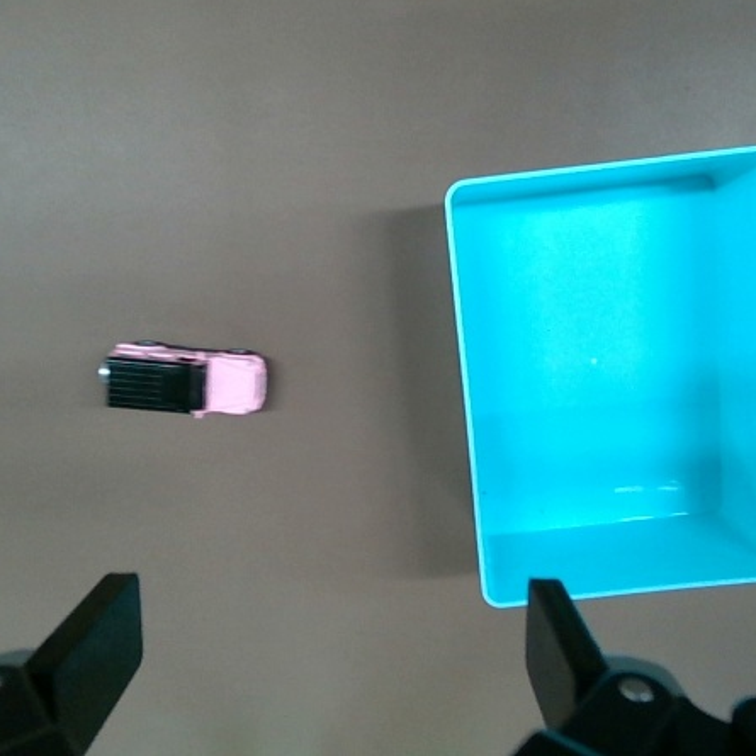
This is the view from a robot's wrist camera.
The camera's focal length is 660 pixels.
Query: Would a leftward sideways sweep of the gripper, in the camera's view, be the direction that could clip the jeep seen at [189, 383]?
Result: Yes.
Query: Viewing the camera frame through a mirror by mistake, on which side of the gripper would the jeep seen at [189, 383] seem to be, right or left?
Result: Right.
